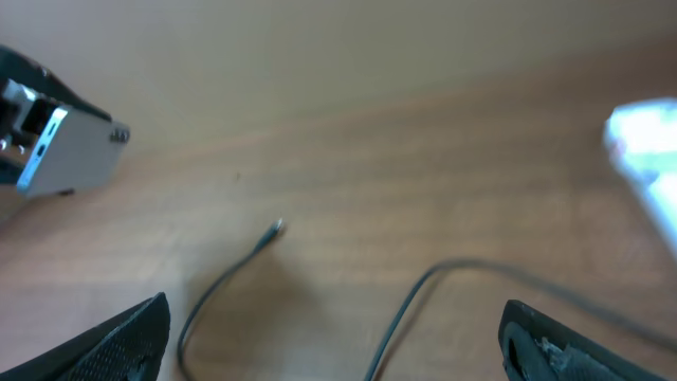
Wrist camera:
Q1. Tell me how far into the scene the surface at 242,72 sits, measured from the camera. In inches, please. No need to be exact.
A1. Its depth is about 25 inches.

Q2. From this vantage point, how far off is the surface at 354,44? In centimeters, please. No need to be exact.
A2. About 55 centimeters from the camera.

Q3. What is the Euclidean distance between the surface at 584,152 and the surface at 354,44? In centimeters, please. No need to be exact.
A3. 36 centimeters or so.

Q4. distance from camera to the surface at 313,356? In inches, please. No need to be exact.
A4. 10 inches.

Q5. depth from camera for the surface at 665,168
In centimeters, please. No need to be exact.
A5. I'd estimate 24 centimeters.

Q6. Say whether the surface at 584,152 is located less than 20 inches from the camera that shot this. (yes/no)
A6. yes

